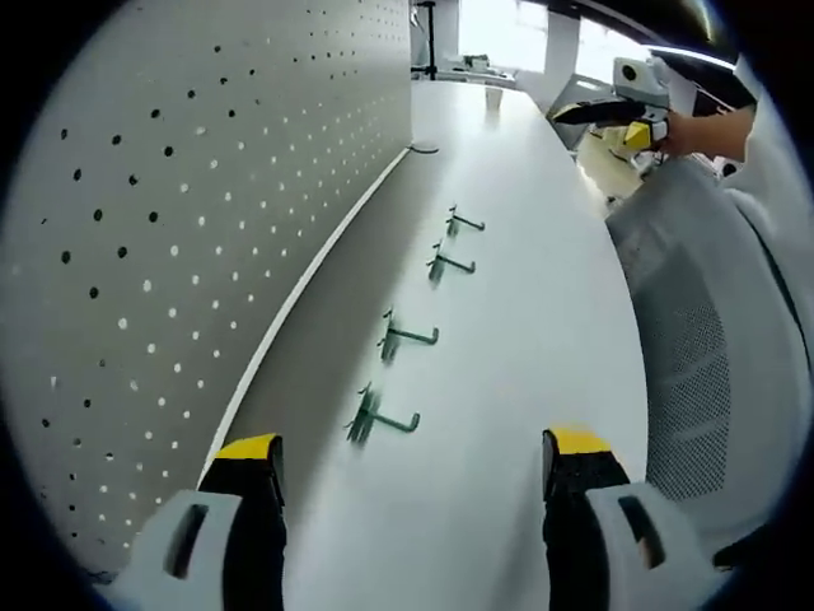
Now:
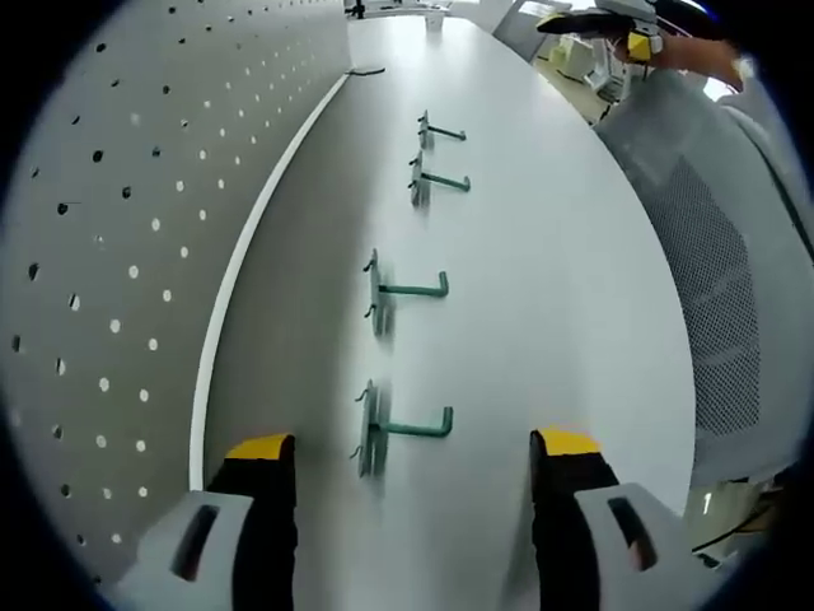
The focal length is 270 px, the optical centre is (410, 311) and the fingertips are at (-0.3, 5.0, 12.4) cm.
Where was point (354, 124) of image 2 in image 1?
[401, 204]
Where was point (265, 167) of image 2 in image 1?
[316, 238]
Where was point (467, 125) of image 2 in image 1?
[491, 216]
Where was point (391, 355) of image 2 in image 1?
[388, 373]
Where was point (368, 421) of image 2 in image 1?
[363, 407]
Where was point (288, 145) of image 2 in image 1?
[341, 220]
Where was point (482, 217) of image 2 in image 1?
[478, 294]
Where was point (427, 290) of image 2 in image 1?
[423, 337]
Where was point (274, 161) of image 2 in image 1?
[326, 234]
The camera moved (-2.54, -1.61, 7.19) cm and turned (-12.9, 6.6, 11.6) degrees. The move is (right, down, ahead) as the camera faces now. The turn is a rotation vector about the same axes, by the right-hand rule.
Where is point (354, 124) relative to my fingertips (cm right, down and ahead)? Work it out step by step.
Match in image 1: (401, 204)
Lens distortion: too large to triangulate
Depth ~ 22.2 cm
Right of the camera ~ -5.7 cm
Down from the camera ~ -19.0 cm
From the fingertips = (right, down, depth) - fingertips = (-5.7, -19.0, 22.2) - (-0.3, 5.0, 12.4) = (-5.4, -24.0, 9.8) cm
Between the fingers? no
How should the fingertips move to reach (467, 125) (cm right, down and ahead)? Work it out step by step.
Match in image 1: (491, 216)
Lens distortion: too large to triangulate
Depth ~ 21.8 cm
Right of the camera ~ 5.7 cm
Down from the camera ~ -18.5 cm
From the fingertips = (right, down, depth) - fingertips = (5.7, -18.5, 21.8) - (-0.3, 5.0, 12.4) = (6.0, -23.5, 9.4) cm
Between the fingers? no
